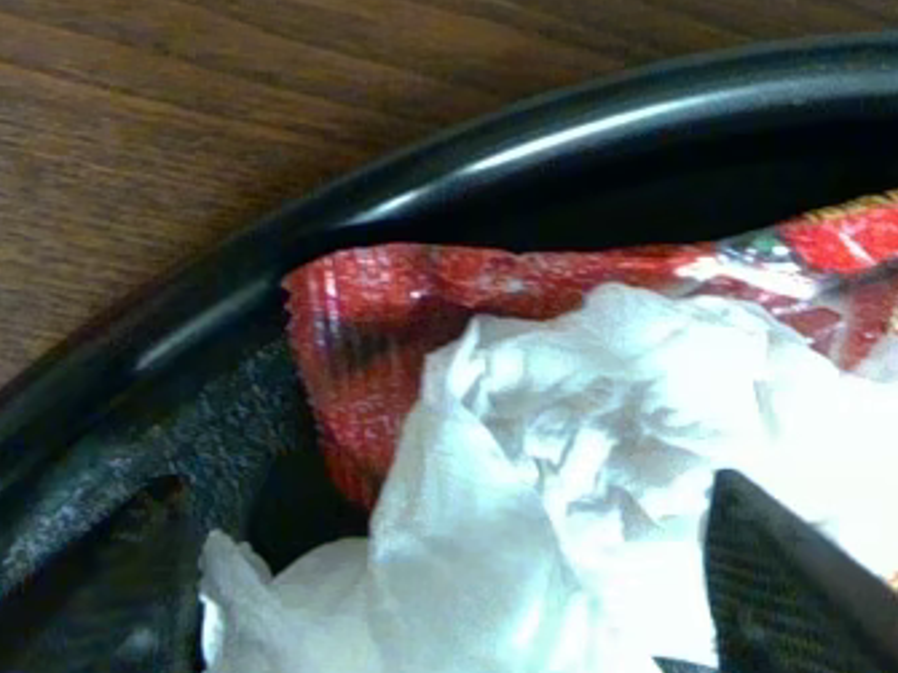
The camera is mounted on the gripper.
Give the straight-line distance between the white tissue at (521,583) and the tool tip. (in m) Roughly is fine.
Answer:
0.01 meters
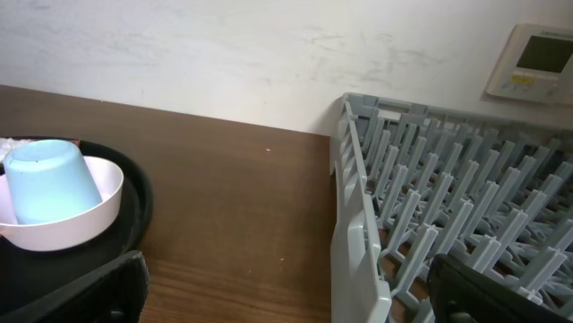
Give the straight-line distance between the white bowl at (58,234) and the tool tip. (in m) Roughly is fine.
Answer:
0.27 meters
